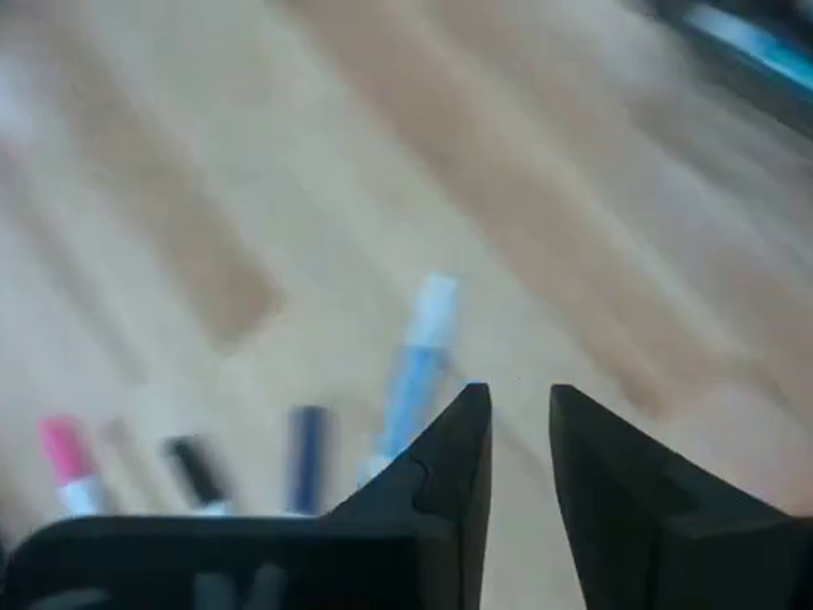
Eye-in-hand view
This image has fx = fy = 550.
robot gripper, reach the red marker at (x=80, y=488): which vertical image direction?
=> Down
If the gripper heads right from where it is now, is it moving away from the blue marker at (x=422, y=363)?
=> Yes
Which direction, right or left, takes the gripper farther from the red marker at (x=80, y=488)?
=> Right
Which way, up or down in the image, would the red marker at (x=80, y=488) have to slide to end up at the blue marker at (x=422, y=363)?
=> Up
Along the gripper's pointing axis, does a displacement of 2 inches bring the fingertips beyond the plane level with the blue marker at (x=422, y=363)?
=> No
